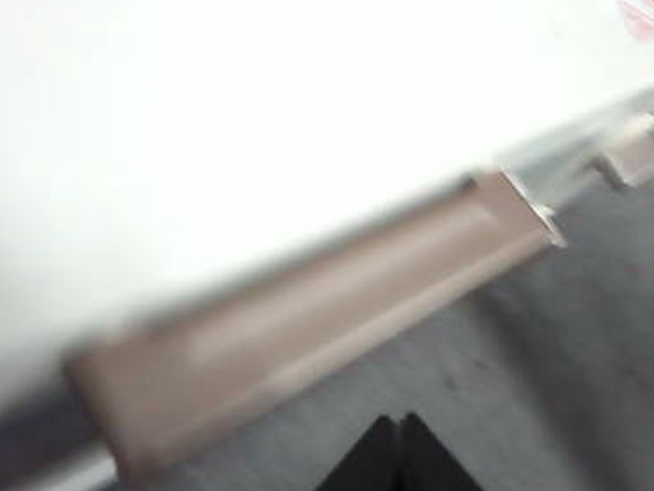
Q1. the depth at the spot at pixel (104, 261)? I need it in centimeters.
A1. Approximately 16.1 centimeters.

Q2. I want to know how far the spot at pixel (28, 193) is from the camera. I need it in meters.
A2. Approximately 0.161 meters.

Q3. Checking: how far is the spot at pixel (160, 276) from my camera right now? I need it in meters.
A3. Approximately 0.165 meters.

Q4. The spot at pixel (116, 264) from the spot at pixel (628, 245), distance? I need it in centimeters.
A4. Approximately 45.7 centimeters.

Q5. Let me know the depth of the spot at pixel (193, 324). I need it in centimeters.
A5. Approximately 17.5 centimeters.

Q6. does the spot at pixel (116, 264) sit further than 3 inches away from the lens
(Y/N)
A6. Y.

